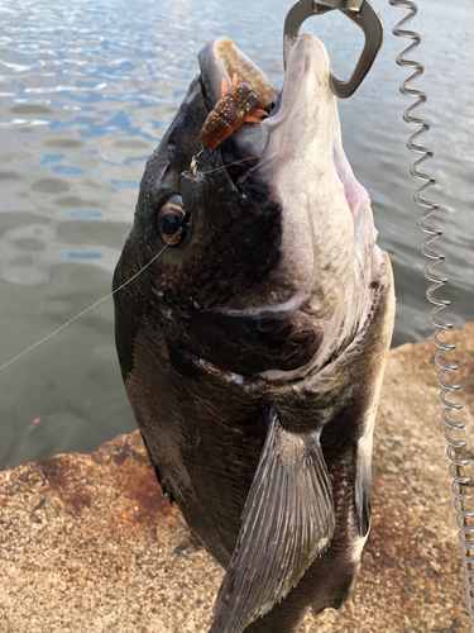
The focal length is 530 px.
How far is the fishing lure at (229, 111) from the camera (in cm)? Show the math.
Endpoints: (199, 136), (259, 102)
Actual size ~ 2.4 cm
Apparent size = sqrt((259 - 199)**2 + (136 - 102)**2) = 69 px
Distance from the camera = focal length * actual size / apparent size = 530 * 2.4 / 69 = 18.4 cm
